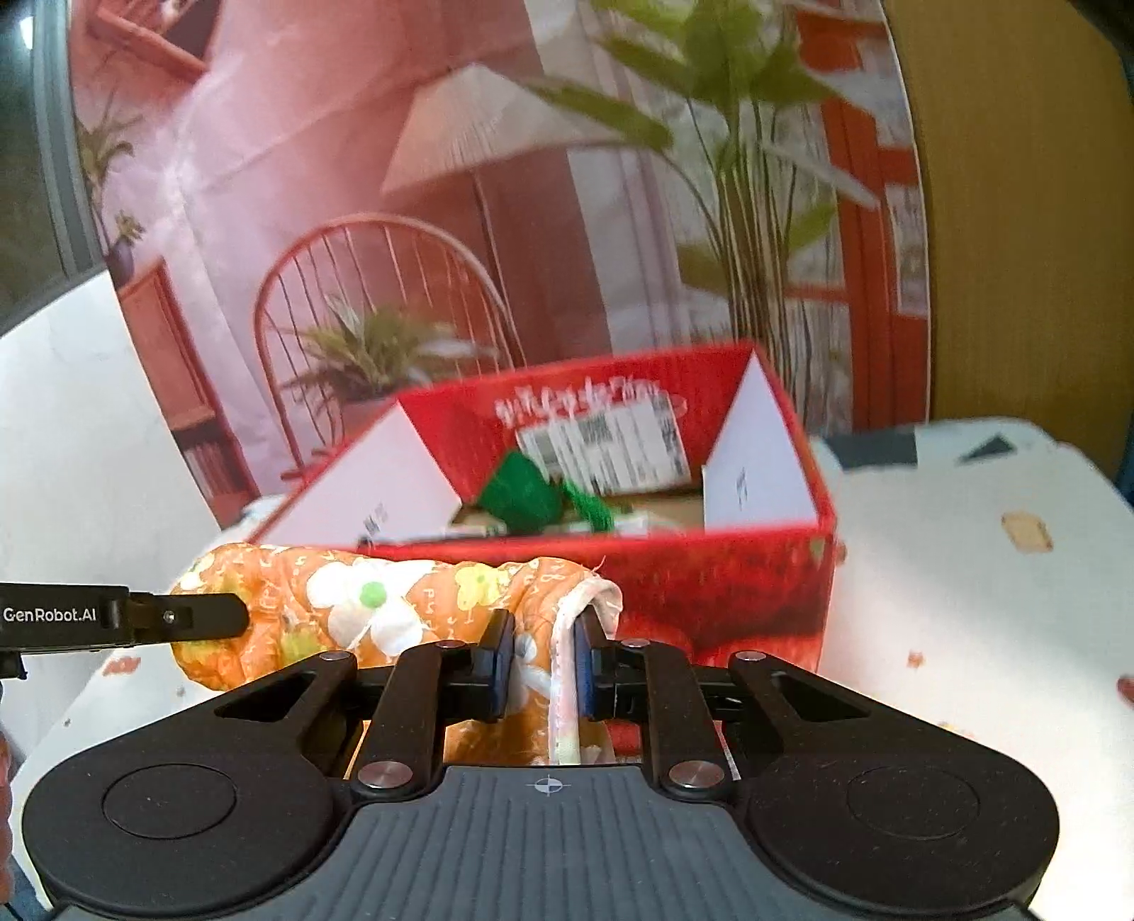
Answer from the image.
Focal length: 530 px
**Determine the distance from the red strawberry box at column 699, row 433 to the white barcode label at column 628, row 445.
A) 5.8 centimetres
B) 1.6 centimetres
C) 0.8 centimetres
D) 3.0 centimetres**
A) 5.8 centimetres

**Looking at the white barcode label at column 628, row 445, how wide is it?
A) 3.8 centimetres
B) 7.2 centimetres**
B) 7.2 centimetres

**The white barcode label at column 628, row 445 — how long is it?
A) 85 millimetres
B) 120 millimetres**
B) 120 millimetres

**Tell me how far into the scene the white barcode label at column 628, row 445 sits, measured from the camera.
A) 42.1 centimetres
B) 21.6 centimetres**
A) 42.1 centimetres

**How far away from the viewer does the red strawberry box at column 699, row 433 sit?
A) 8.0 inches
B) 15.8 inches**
B) 15.8 inches

